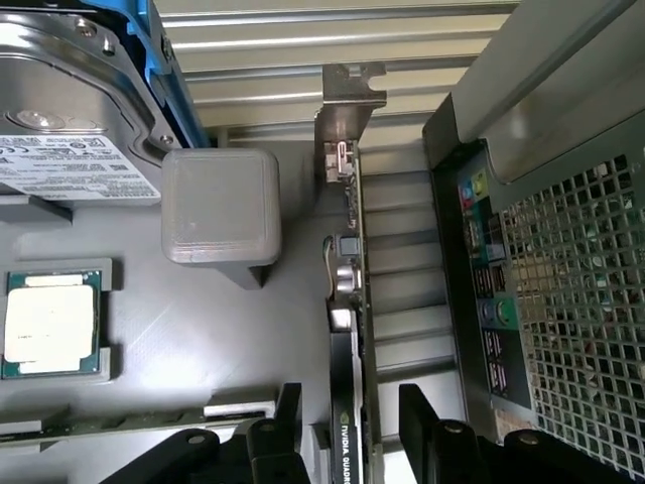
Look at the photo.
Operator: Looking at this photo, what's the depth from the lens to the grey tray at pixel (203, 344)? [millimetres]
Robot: approx. 224 millimetres
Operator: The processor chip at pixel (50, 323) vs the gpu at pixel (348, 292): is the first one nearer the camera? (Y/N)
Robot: N
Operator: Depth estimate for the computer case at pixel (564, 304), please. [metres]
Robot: approx. 0.160 metres
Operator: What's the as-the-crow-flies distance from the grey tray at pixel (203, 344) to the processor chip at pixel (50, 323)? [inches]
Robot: approx. 3.0 inches
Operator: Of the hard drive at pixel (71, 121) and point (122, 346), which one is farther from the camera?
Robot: point (122, 346)
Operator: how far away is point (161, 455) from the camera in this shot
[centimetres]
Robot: approx. 8.6 centimetres
